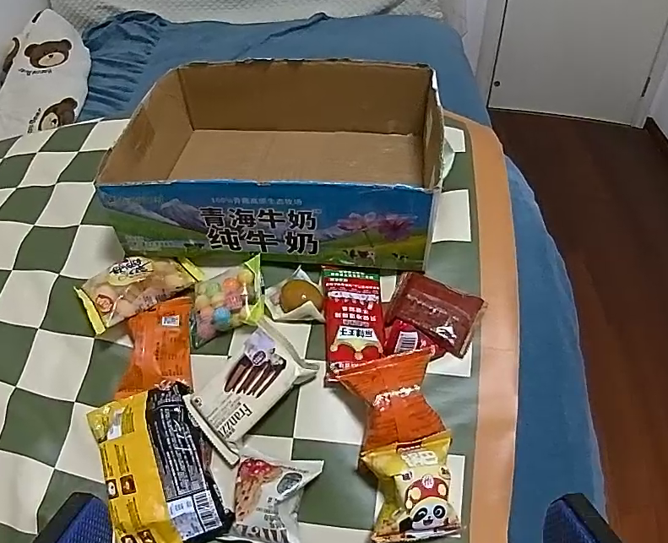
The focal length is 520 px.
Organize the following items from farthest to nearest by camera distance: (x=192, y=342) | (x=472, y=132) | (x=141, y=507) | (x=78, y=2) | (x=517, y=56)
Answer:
(x=517, y=56), (x=78, y=2), (x=472, y=132), (x=192, y=342), (x=141, y=507)

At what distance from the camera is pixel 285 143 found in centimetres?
65.6

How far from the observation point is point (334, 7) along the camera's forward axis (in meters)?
1.752

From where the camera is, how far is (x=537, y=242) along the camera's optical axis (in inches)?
20.38

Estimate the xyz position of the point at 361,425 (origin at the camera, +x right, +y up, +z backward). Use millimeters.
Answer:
(23, -128, -422)

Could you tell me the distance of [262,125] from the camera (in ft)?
2.199

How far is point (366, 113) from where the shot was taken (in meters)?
0.659

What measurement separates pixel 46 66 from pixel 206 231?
1346mm

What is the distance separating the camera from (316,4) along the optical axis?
5.723 feet

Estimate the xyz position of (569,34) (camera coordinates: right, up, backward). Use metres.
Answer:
(1.002, 1.057, -1.916)

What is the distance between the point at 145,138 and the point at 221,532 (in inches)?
16.81

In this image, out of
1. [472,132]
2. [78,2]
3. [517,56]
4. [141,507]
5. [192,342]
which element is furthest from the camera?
[517,56]

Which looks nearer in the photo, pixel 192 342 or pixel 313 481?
pixel 313 481

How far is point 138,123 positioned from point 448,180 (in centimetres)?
35.1

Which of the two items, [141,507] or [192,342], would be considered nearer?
[141,507]

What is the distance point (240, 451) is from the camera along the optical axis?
0.412m

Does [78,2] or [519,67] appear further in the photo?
[519,67]

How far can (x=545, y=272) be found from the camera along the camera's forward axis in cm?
50.2

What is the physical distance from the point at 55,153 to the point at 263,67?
343 mm

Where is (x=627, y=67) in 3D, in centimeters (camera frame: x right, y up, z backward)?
(134.8, 99.4, -201.0)

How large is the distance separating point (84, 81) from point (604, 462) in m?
1.888

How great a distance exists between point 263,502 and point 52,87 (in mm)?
1489

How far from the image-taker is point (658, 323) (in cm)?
145.4
